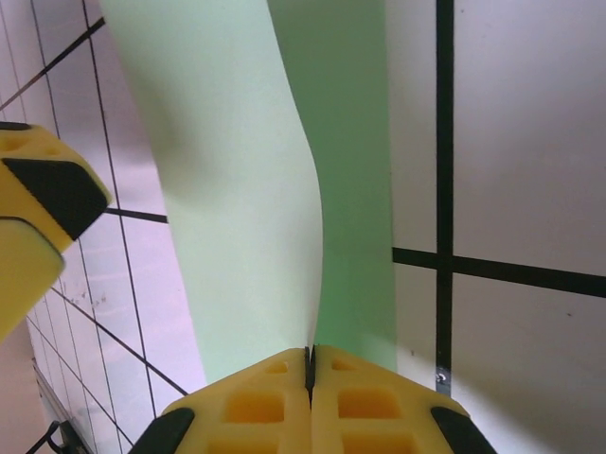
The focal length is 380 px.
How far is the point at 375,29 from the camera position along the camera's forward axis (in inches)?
3.41

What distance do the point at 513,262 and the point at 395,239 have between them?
2.7 centimetres

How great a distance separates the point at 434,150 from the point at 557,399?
57 millimetres

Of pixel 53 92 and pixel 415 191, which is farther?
pixel 53 92

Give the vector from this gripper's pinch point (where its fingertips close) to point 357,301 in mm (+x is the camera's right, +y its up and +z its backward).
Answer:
(14, 14, -14)

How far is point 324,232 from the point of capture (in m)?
0.11

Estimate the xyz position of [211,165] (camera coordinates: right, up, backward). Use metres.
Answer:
(-0.035, 0.025, -0.143)

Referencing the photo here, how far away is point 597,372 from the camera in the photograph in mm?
69

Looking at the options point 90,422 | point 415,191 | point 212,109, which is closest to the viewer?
point 415,191

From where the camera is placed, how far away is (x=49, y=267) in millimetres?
82

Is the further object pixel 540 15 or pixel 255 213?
pixel 255 213

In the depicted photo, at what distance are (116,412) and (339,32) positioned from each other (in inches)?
14.00

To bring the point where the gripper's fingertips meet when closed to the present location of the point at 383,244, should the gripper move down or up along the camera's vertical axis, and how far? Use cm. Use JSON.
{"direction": "up", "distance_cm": 3.1}

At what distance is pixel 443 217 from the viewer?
3.32 inches

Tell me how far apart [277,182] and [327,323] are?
48mm

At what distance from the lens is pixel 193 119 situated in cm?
14.6

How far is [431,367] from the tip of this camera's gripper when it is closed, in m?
0.03

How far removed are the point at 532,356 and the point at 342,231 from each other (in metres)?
0.05

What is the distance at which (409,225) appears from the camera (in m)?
0.09

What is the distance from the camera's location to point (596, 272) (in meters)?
0.07

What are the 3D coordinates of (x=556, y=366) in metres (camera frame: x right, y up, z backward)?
(0.051, -0.027, -0.074)

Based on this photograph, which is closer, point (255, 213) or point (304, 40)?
point (304, 40)

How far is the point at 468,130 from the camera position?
0.08 metres

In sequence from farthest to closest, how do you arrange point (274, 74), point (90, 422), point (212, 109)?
point (90, 422) → point (212, 109) → point (274, 74)

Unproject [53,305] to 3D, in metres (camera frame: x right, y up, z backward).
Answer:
(-0.291, -0.088, -0.433)

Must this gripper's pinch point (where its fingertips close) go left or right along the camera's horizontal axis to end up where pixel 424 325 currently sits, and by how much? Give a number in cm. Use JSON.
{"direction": "right", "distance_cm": 2.8}

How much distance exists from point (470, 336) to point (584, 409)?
0.02m
